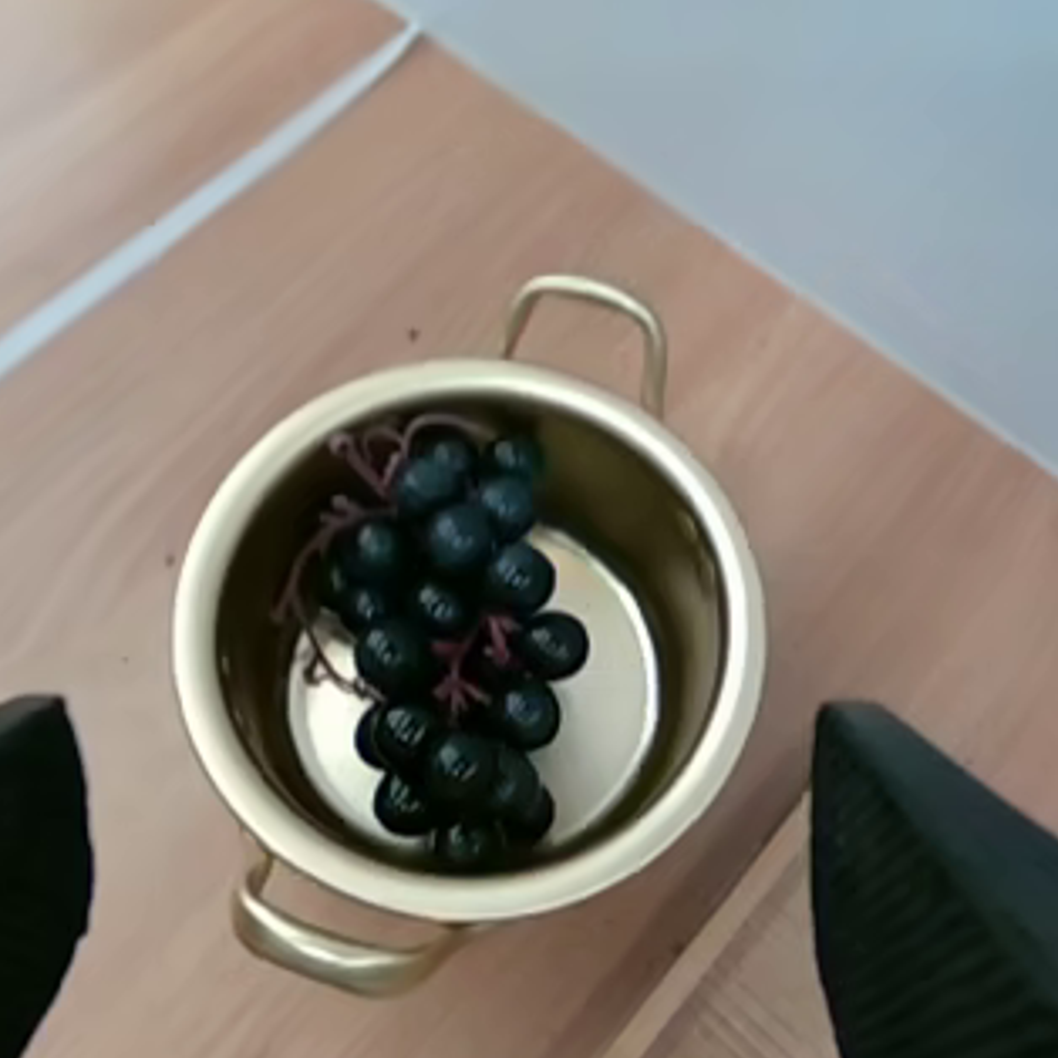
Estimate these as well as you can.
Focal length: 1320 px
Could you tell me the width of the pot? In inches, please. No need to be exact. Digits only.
6
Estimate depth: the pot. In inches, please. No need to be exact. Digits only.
17
